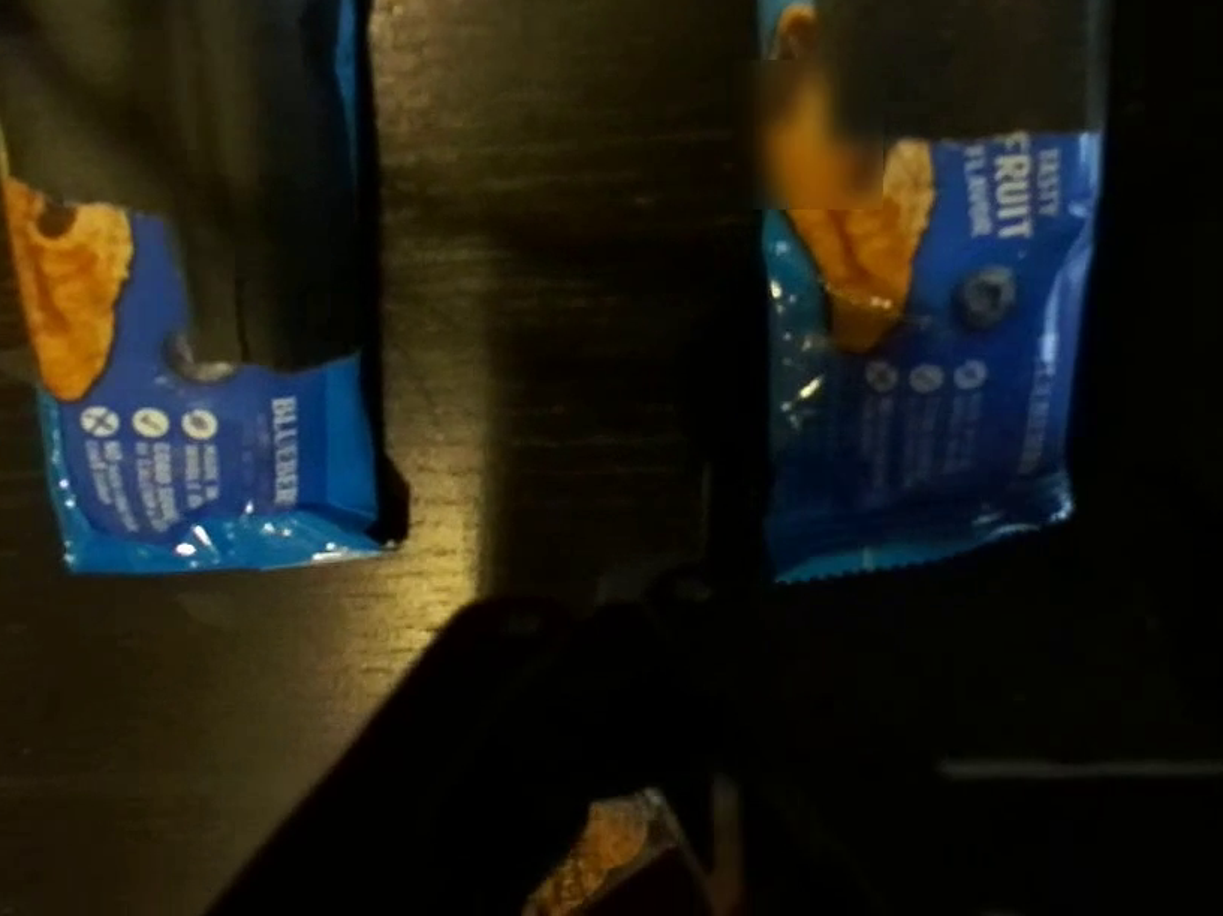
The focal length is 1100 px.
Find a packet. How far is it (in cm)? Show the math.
Pixel: (927, 232)
Endpoints: (766, 209), (1097, 203)
Span in the image = √((1097 - 766)² + (209 - 203)²) = 331 px
Real span ≈ 4.2 cm
Distance from the camera = focal length · real span / span in the image = 1100 · 4.2 / 331 = 14.0 cm
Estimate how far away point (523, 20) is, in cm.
14.3
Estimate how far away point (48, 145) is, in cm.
13.5
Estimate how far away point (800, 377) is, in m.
0.150
